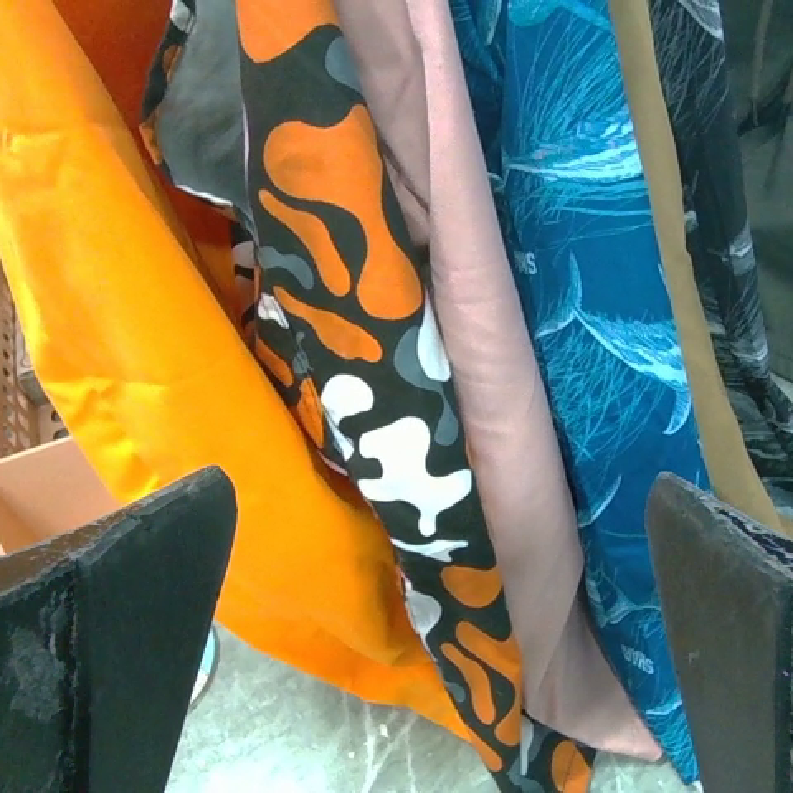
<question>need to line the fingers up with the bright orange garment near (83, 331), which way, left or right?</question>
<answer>The answer is left.</answer>
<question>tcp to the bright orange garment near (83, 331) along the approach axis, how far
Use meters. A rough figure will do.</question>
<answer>Something like 0.08 meters.</answer>
